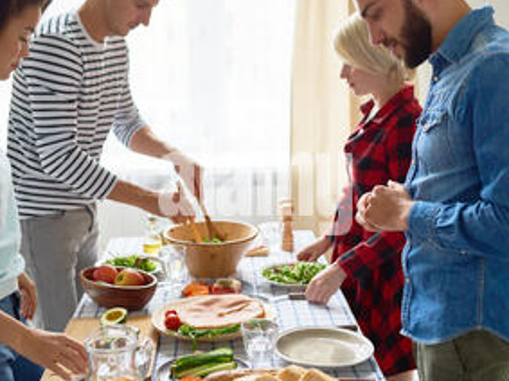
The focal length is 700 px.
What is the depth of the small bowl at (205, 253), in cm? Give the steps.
Endpoints: (167, 241), (257, 230)
Actual span ≈ 25.6 cm
Span in the image = √((257 − 167)² + (241 − 230)²) = 91 px
Depth = focal length × actual span / span in the image = 700 × 25.6 / 91 = 196.9 cm
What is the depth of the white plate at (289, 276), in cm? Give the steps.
Endpoints: (262, 269), (323, 269)
Actual span ≈ 16.9 cm
Span in the image = 323 − 262 = 61 px
Depth = focal length × actual span / span in the image = 700 × 16.9 / 61 = 193.9 cm
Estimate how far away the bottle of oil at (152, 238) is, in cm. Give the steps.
Endpoints: (156, 217), (150, 255)
Actual span ≈ 13.1 cm
Span in the image = √((156 − 150)² + (255 − 217)²) = 38 px
Depth = focal length × actual span / span in the image = 700 × 13.1 / 38 = 241.3 cm
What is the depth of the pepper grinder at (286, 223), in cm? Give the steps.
Endpoints: (287, 199), (288, 253)
Actual span ≈ 18.4 cm
Span in the image = √((288 − 287)² + (253 − 199)²) = 54 px
Depth = focal length × actual span / span in the image = 700 × 18.4 / 54 = 238.5 cm
